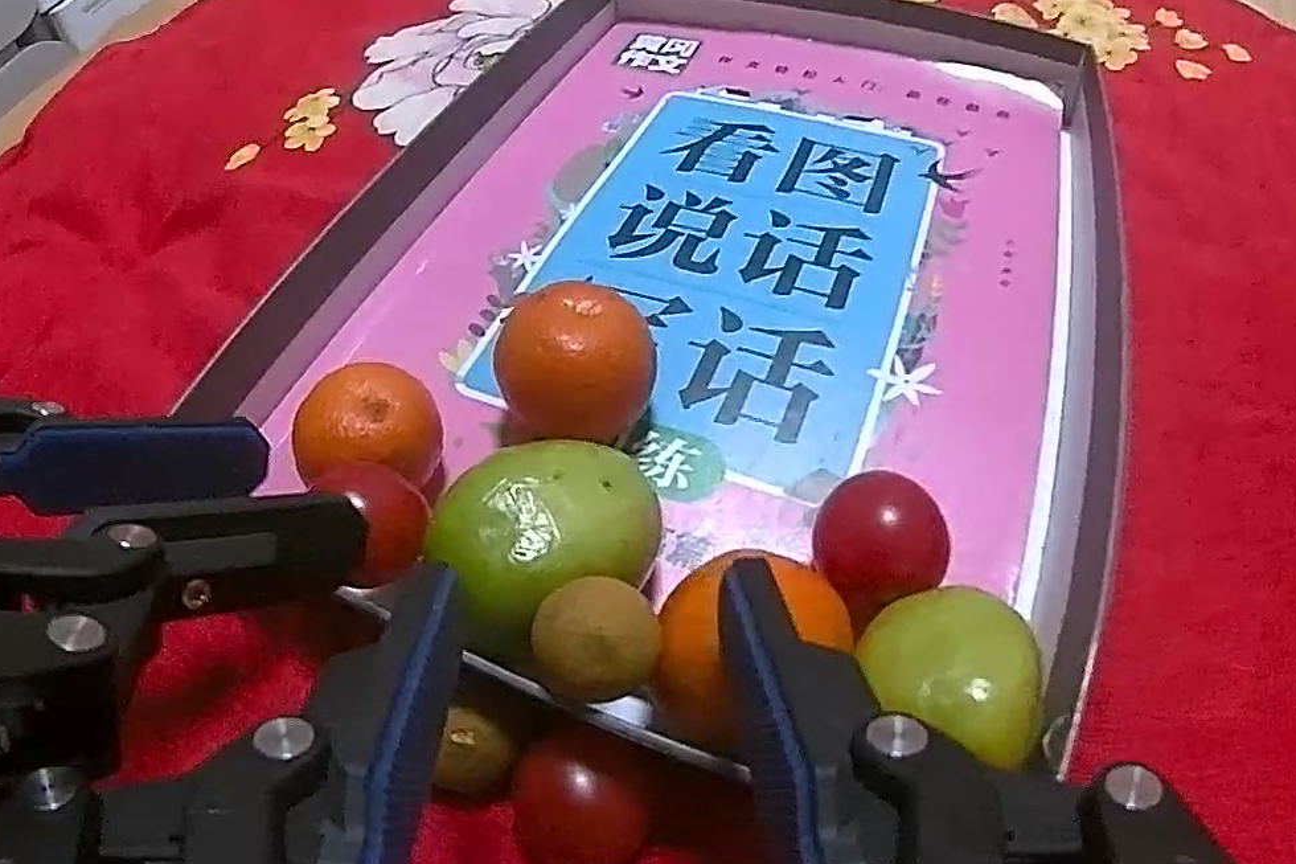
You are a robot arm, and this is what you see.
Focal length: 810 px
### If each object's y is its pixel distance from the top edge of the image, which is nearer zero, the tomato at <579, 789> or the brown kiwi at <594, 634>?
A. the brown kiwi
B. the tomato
A.

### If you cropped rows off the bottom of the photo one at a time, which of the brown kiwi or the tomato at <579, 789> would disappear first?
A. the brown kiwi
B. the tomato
B.

